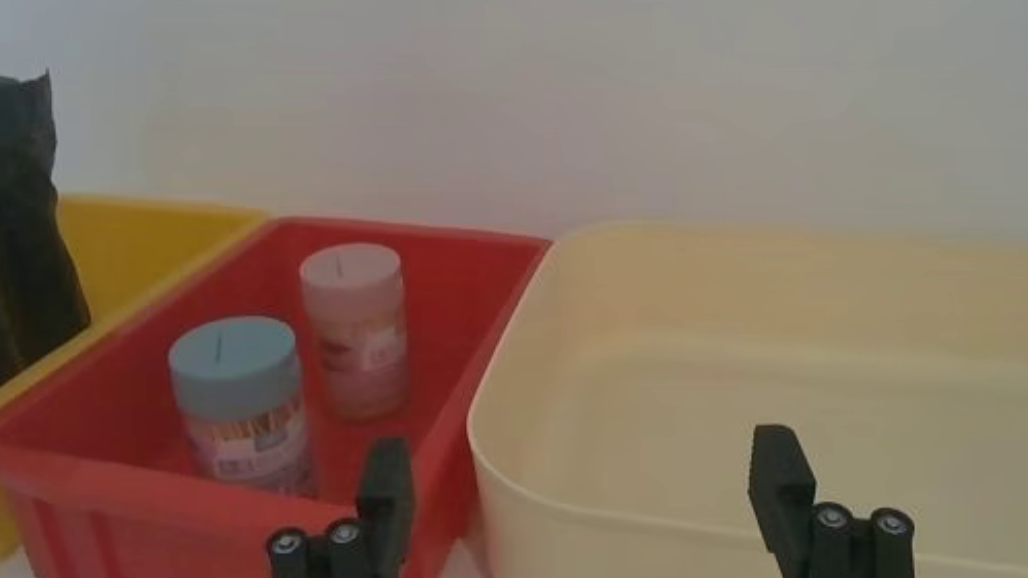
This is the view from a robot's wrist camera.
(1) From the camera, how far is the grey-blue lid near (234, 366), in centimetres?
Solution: 30.2 cm.
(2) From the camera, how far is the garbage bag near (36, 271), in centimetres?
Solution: 41.2 cm.
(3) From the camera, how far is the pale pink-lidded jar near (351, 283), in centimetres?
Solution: 36.2 cm.
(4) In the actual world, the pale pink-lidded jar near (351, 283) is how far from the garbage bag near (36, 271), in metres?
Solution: 0.180 m.
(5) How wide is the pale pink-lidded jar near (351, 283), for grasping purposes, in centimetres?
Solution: 4.2 cm.
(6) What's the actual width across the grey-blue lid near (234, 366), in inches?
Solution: 1.8 in.
